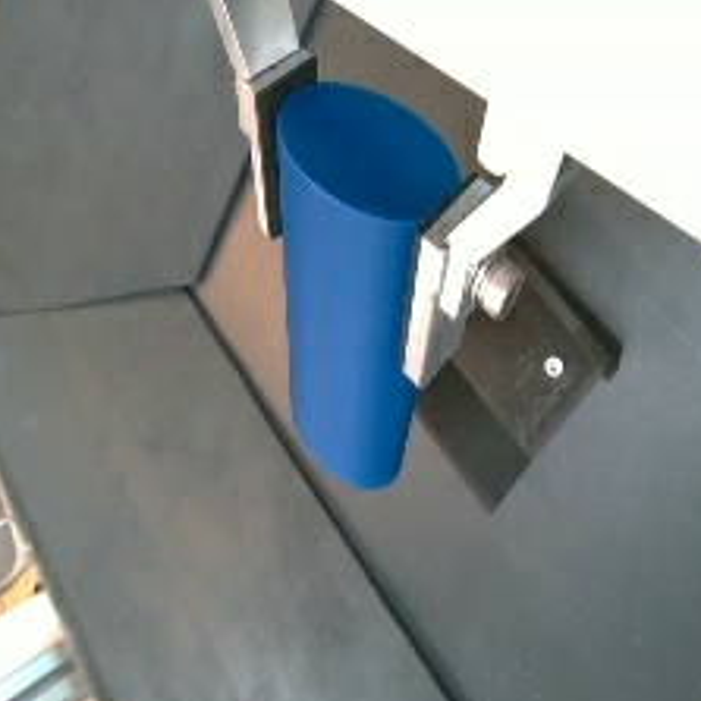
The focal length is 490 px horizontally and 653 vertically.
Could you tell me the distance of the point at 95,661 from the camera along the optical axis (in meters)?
0.37

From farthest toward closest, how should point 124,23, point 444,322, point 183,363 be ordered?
point 183,363 > point 124,23 > point 444,322

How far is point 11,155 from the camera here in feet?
1.32

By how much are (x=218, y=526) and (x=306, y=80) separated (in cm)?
32.7

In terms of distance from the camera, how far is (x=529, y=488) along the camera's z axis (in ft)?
1.10

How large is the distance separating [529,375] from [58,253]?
1.356ft

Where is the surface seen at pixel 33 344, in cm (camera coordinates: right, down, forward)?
(-30.4, -0.5, 45.4)

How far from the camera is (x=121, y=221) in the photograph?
435 mm

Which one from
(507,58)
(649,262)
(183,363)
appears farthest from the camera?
(183,363)

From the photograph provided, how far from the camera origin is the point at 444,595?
375 mm

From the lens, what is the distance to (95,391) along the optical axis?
1.443 feet

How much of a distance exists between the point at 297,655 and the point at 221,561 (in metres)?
0.08

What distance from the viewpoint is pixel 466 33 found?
71 millimetres

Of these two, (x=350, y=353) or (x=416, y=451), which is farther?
(x=416, y=451)

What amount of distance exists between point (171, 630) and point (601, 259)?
1.208 feet

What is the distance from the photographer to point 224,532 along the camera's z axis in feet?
1.32

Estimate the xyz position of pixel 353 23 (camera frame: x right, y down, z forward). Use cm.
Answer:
(0.2, -18.3, 36.9)

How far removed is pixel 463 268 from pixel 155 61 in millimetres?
361

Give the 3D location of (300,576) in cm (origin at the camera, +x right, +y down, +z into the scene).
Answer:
(-4.1, 13.9, 39.4)

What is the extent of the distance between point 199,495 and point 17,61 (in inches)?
11.64

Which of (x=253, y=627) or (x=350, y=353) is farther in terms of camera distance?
(x=253, y=627)

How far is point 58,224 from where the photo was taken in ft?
1.42
